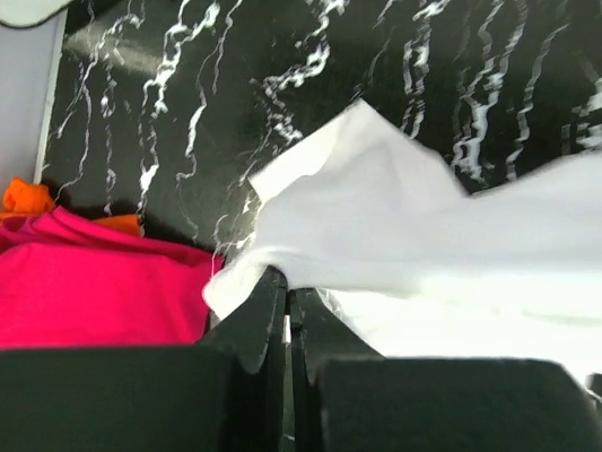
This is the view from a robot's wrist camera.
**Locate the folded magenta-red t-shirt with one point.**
[80, 281]

